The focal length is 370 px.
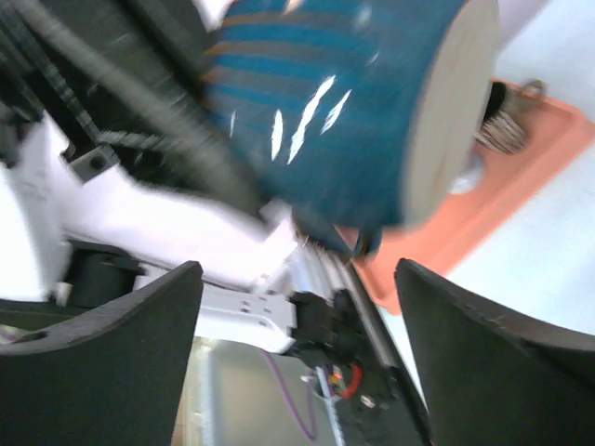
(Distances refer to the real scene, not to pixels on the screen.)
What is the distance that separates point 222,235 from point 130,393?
703 millimetres

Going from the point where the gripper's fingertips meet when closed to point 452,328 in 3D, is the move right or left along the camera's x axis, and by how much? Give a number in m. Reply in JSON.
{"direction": "right", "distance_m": 0.040}

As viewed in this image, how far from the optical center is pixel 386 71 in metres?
0.086

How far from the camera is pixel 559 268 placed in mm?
393

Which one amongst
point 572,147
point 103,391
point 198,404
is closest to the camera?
point 103,391

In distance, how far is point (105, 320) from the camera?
8.5cm

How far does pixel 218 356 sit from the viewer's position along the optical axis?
0.900m

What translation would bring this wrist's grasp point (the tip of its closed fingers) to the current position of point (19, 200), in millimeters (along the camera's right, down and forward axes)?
(-207, -35, 116)

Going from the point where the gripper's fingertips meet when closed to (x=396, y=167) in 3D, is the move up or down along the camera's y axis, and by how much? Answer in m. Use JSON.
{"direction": "up", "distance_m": 0.032}

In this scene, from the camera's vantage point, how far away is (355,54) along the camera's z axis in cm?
8.8

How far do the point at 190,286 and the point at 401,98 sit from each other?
9.5cm

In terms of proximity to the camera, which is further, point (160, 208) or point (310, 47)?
point (160, 208)

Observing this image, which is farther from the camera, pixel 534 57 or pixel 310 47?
pixel 534 57

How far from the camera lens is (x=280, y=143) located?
0.334 ft

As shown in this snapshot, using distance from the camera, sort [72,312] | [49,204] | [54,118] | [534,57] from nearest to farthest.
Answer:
1. [54,118]
2. [49,204]
3. [72,312]
4. [534,57]

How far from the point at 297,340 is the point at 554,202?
35.3 centimetres

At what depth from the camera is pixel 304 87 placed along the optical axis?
9.5 centimetres

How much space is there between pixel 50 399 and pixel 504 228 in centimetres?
50.0

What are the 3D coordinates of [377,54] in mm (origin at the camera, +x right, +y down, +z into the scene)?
(18, -41, 87)

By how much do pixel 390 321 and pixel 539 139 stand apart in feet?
1.027

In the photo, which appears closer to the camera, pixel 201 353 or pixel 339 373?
pixel 339 373

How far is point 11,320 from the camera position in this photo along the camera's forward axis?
1.109 ft

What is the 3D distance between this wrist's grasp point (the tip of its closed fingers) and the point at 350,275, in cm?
50.7

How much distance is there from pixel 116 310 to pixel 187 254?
0.730 meters

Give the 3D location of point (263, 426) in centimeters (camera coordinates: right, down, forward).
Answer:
(-7.1, 37.3, 66.7)

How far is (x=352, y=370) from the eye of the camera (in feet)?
1.788

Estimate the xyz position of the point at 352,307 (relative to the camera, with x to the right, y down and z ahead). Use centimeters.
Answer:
(8.5, 13.6, 60.5)
